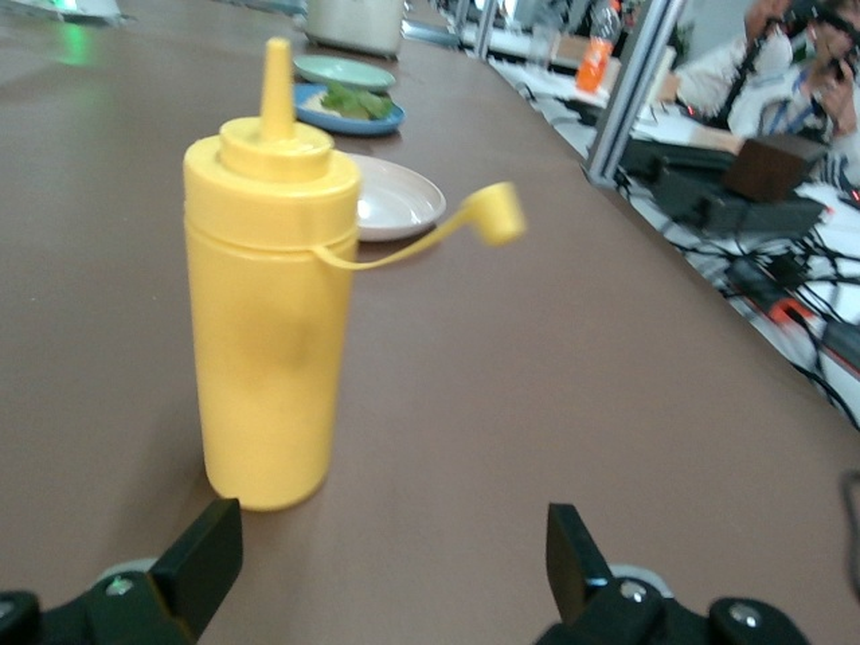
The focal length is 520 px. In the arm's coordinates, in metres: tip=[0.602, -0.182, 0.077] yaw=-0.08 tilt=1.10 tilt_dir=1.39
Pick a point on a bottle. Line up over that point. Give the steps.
Bottle: at (268, 336)
Where the gripper would land: below the image
Error right in the image ≈ -0.054 m
Error up in the image ≈ 0.054 m
Image right, in the arm's axes = (cos(yaw), sin(yaw)) = (cos(-0.08), sin(-0.08)) = (0.997, -0.080)
Image up, in the arm's axes = (-sin(yaw), cos(yaw)) = (0.080, 0.997)
Move = error right × image right + error up × image up = -0.054 × (0.997, -0.080) + 0.054 × (0.080, 0.997) = (-0.050, 0.058) m
Goal = tip + move = (0.602, -0.182) + (-0.050, 0.058) = (0.552, -0.124) m
Length of the move = √((-0.050)² + 0.058²) = 0.077 m
Lined up before the move (within 0.02 m)? 0.077 ≥ 0.02, so no
